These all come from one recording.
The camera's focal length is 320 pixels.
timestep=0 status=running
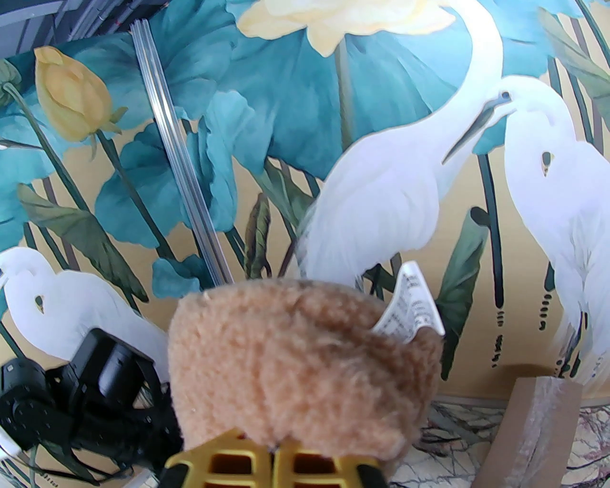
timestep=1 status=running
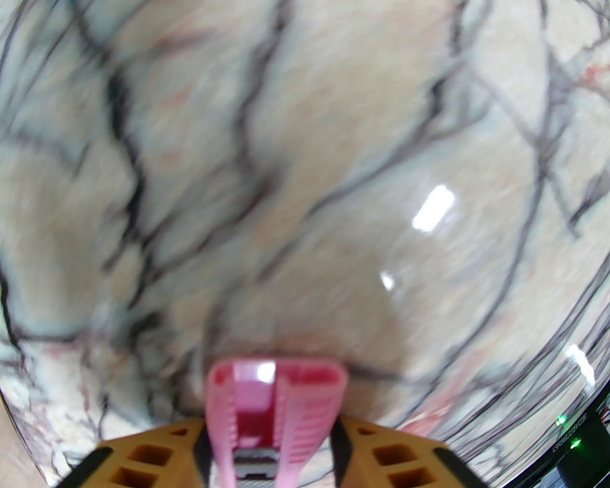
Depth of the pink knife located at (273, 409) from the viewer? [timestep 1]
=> The pink knife located at (273, 409) sits about 77mm away.
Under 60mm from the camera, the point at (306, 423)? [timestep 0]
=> No.
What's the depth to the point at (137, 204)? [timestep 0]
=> About 627mm from the camera.
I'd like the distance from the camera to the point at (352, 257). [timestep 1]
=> The camera is 69mm from the point at (352, 257).
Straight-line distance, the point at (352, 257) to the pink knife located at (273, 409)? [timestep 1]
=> Approximately 45mm.
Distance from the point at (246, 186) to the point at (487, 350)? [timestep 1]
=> About 90mm, straight-line.
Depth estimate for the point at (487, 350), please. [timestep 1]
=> Approximately 82mm.
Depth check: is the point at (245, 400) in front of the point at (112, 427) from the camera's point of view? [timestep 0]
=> Yes.
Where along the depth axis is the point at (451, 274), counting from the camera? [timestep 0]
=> About 450mm from the camera.
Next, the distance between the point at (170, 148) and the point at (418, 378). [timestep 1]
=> They're about 92mm apart.
